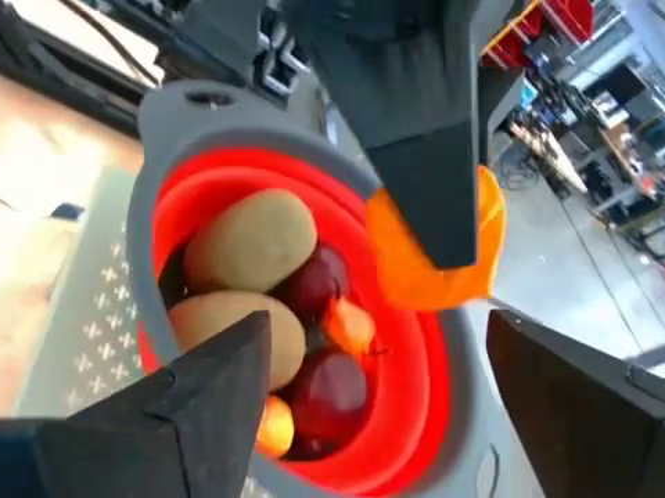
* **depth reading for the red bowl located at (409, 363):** 27.2 cm
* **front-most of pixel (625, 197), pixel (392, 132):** pixel (392, 132)
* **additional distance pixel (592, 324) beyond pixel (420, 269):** 367.9 cm
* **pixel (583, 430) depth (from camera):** 7.1 cm
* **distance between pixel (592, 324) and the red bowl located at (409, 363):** 419.2 cm
